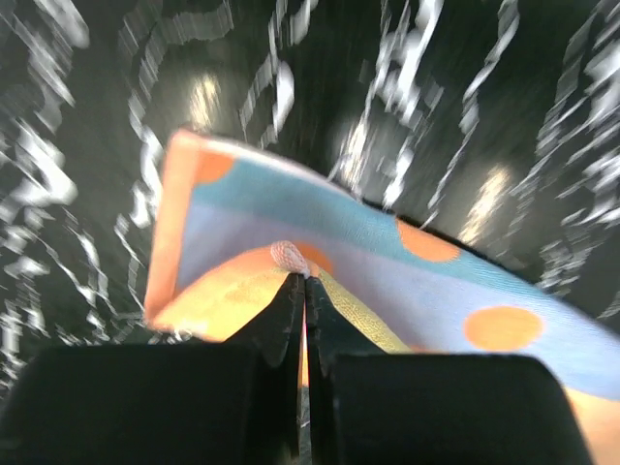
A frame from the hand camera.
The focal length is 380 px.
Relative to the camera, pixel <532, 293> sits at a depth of 22.8 cm.
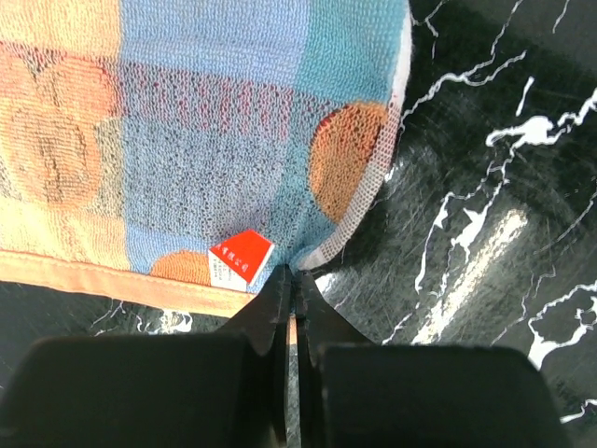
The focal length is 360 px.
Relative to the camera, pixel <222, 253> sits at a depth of 14.0 cm.
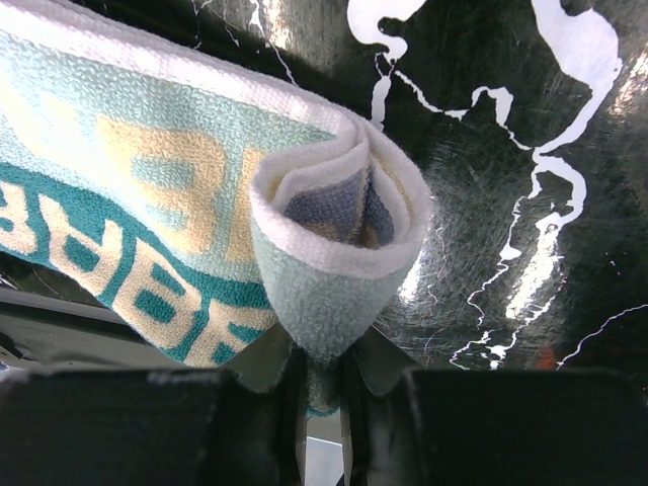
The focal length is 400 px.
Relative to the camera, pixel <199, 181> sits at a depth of 11.8 cm.
